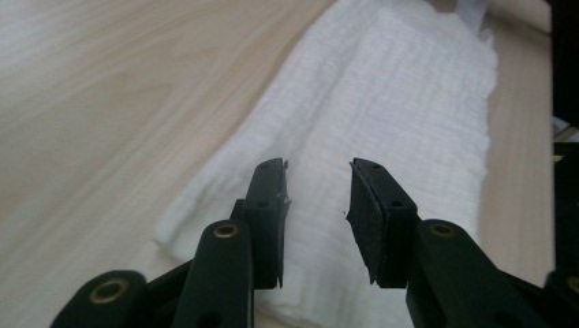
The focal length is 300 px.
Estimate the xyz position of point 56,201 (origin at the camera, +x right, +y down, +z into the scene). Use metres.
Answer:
(-0.094, 0.015, 0.118)

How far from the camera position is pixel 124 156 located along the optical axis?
0.442ft

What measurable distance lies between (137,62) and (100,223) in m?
0.091

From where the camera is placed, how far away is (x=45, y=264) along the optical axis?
10.8 centimetres

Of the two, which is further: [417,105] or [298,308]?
[417,105]

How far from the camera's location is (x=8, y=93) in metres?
0.134

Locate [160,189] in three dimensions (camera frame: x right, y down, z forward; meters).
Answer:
(-0.058, 0.011, 0.132)

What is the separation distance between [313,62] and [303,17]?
0.055 meters

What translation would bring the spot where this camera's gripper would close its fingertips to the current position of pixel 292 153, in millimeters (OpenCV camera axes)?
(-8, -13, 45)

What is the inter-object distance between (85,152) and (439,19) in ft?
1.014

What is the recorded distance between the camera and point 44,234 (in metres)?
0.112

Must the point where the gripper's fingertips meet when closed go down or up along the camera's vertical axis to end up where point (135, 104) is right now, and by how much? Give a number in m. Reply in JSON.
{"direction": "up", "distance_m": 0.038}

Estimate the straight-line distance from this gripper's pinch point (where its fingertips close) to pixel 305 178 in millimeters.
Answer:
40

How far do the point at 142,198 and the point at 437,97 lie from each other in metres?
0.208

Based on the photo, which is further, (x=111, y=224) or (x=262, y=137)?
(x=262, y=137)

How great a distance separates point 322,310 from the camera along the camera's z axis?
0.415 feet

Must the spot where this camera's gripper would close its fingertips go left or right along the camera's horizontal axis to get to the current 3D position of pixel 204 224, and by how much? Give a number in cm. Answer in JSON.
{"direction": "left", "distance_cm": 4.6}

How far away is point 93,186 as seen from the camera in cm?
12.5

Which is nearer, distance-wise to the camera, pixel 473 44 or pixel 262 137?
pixel 262 137

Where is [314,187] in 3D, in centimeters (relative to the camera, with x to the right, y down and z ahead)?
(1.3, 1.2, 15.3)

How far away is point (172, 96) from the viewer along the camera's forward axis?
0.517ft

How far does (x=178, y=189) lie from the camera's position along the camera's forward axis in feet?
0.441

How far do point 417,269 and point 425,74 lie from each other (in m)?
0.202

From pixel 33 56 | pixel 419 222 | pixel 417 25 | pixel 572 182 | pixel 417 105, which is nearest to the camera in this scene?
pixel 419 222

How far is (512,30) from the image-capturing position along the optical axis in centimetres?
31.7

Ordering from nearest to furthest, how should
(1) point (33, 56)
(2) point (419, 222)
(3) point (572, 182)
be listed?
(2) point (419, 222) < (1) point (33, 56) < (3) point (572, 182)

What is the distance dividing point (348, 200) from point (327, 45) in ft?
0.371
